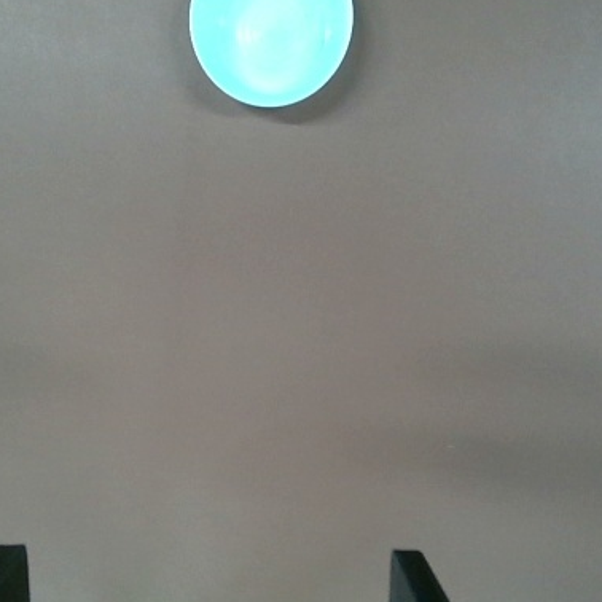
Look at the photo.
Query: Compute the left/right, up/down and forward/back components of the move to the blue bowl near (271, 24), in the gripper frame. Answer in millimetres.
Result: It's 27mm right, 269mm up and 354mm forward.
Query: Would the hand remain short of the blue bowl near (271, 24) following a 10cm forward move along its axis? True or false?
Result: true
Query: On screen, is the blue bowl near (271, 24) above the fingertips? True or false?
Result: True.
